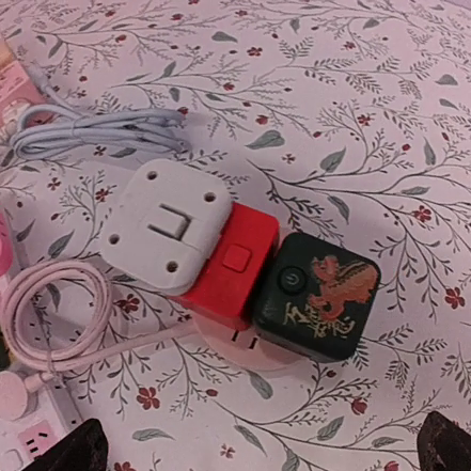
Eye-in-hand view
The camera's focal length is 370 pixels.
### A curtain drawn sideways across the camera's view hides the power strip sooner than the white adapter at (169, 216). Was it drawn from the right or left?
Left.

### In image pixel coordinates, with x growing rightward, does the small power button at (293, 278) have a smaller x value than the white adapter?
No.

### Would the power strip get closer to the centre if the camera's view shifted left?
Yes.

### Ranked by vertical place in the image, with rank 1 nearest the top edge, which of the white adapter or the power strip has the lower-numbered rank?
The white adapter.

